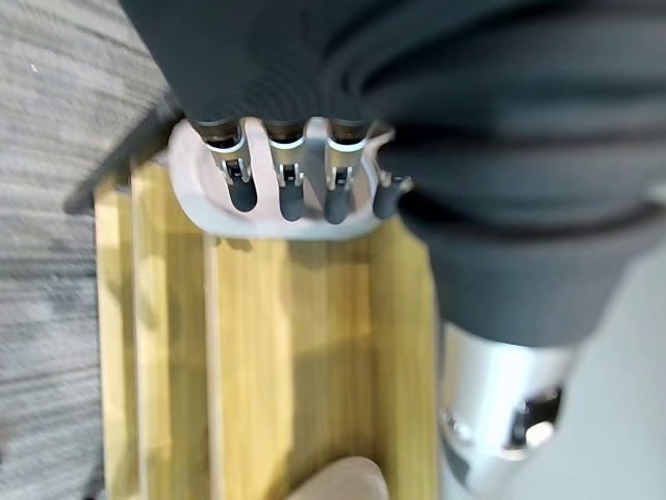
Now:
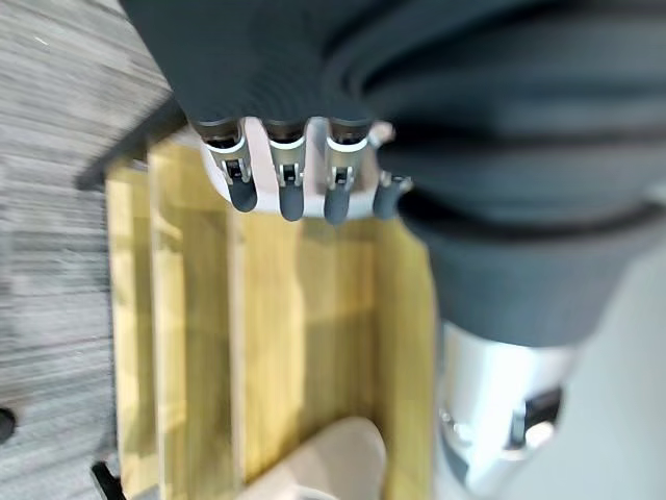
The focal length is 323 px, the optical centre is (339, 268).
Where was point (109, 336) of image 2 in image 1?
[97, 365]
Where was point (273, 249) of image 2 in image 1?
[255, 274]
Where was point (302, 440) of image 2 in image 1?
[293, 485]
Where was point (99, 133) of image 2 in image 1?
[90, 158]
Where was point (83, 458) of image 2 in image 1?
[71, 495]
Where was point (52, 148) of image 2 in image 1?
[42, 174]
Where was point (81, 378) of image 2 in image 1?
[68, 410]
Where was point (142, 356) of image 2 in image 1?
[129, 387]
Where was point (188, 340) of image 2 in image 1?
[172, 371]
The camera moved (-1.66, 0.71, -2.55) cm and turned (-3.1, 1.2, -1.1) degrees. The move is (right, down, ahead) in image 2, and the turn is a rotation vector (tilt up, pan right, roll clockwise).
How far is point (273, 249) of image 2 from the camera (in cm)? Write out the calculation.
In image 1: (255, 274)
Lens distortion: small
Without the rotation = (255, 274) rotated by (3.1, -1.2, 1.1) degrees = (248, 255)
Disparity in x = 248 - 273 = -25 px
Pixels from centre = 248 - 339 = -91 px
Depth = (focal length · move right - pixels from centre · move ahead) / disparity = (323 · (-1.66) - (-91) · (-2.55)) / (-25) = (-536.18 - 232.05) / (-25) = -768.23 / (-25) = 30.7 cm
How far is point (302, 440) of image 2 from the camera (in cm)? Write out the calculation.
In image 1: (293, 485)
Lens distortion: small
Without the rotation = (293, 485) rotated by (3.1, -1.2, 1.1) degrees = (284, 460)
Disparity in y = 460 - 440 = 20 px
Pixels from centre = 460 - 268 = 192 px
Depth = (focal length · move down - pixels from centre · move ahead) / disparity = (323 · 0.71 - 192 · (-2.55)) / 20 = (229.33 - (-489.6)) / 20 = 718.93 / 20 = 35.9 cm
